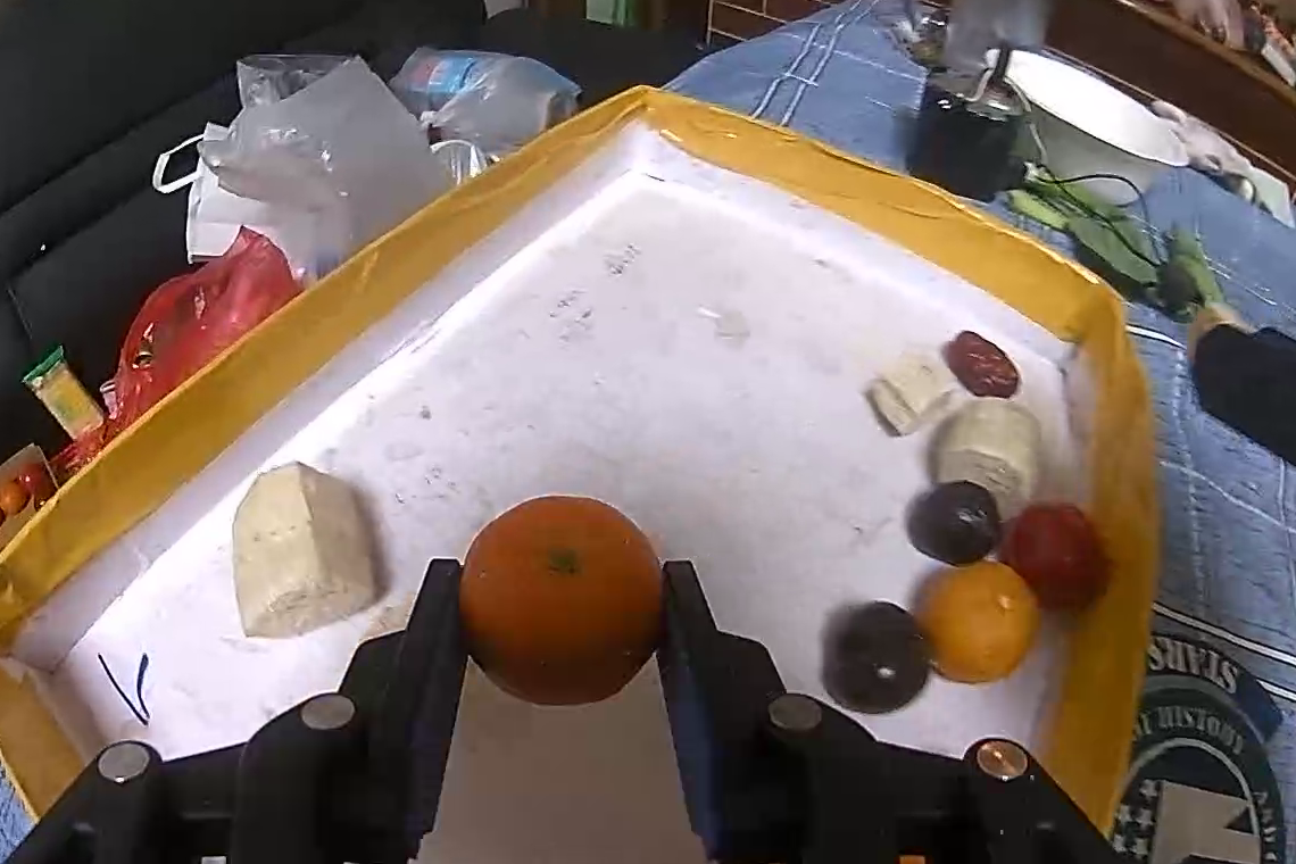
If they were matching objects, which would take up fewer pixels in this wrist-camera shot, the red date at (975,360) or the orange at (558,581)? Answer: the red date
After mirroring the image left-to-right, would the red fruit at (1052,545) sit to the right or left of the orange at (558,581)? Answer: left
Which of the orange at (558,581) or the red date would a ball rolled straight from the camera at constant speed hit first, if aimed at each in turn? Answer: the orange
If the robot grabbed at the view's centre and missed the white bowl at (1102,124), on which side of the white bowl at (1102,124) did that attempt land, right or left? Answer: left
To centre the red date in the shot, which way should the camera pan, right or left? Answer: right
For someone standing in front of the camera and facing it, is the white bowl at (1102,124) to their left or right? Answer: left
